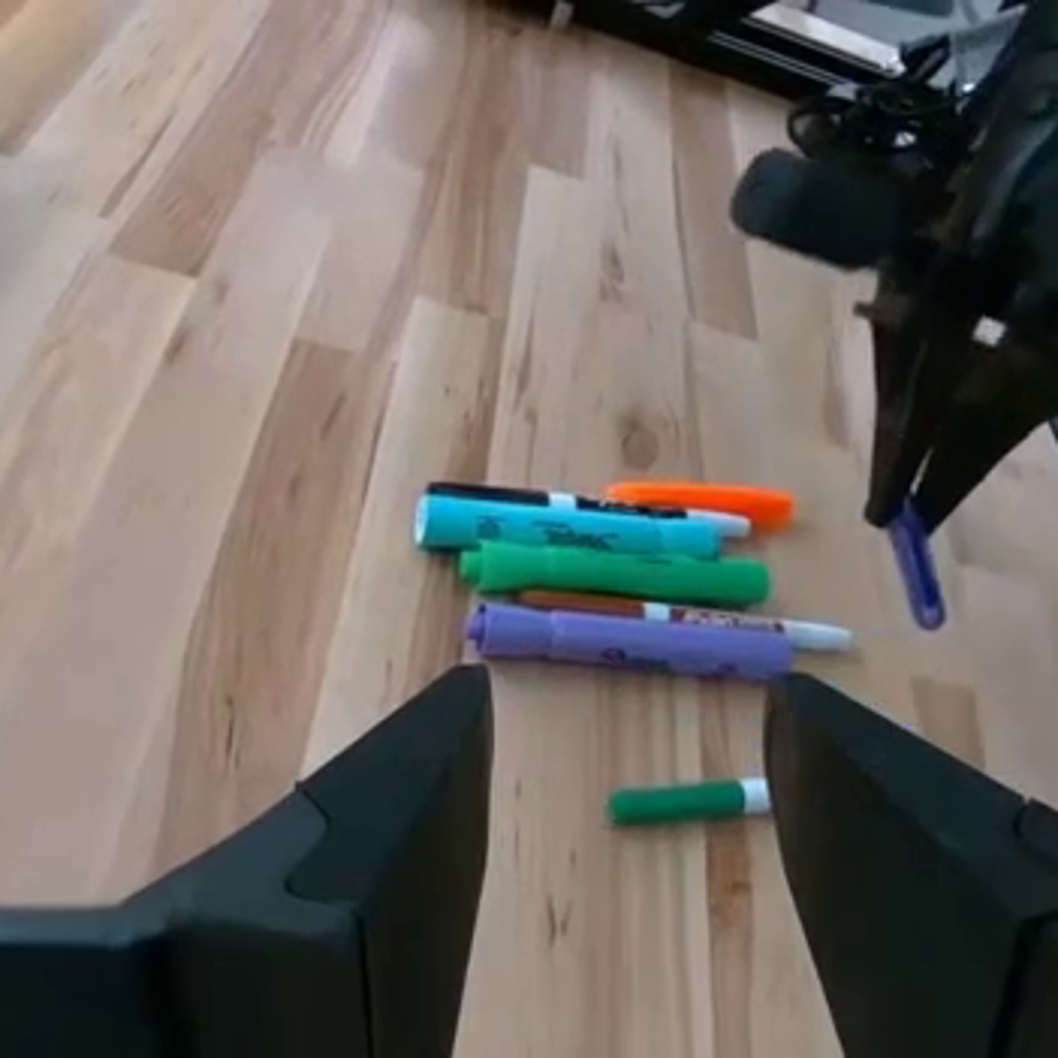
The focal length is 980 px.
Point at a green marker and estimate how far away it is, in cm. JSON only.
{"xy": [507, 568], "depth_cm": 35.0}
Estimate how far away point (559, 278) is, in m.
0.489
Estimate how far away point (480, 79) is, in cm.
59.2
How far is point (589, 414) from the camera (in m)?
0.435
